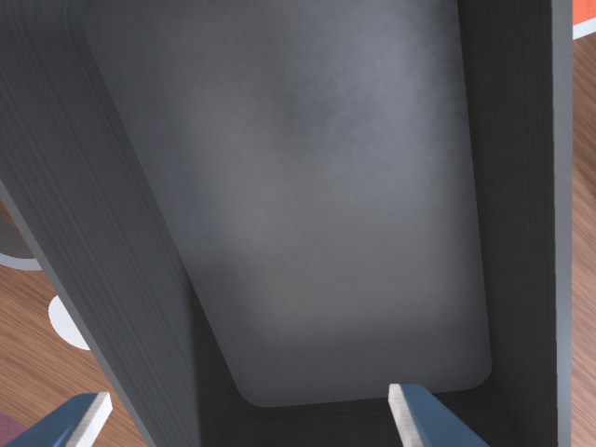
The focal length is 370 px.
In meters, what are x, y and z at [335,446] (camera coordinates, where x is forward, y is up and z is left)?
(0.243, -0.146, -0.025)

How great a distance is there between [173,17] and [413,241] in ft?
0.574

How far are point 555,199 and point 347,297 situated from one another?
0.144 meters

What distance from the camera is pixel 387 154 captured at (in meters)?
0.198

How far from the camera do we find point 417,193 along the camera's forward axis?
0.205m

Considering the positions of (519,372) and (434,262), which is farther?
(434,262)

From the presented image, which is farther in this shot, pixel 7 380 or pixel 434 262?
pixel 7 380

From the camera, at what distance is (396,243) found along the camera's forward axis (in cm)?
21.8

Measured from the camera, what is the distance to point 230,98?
0.197m

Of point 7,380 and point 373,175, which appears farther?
point 7,380

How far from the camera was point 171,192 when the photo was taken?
0.733ft

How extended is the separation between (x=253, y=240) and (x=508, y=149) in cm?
14.5

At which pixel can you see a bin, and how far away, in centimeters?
[302,209], 21.7 centimeters

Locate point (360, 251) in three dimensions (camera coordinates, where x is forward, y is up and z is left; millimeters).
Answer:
(224, -17, -38)

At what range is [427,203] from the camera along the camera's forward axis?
206 millimetres

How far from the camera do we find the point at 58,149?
162mm

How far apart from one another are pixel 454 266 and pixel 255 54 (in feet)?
0.533

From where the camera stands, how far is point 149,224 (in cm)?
21.6
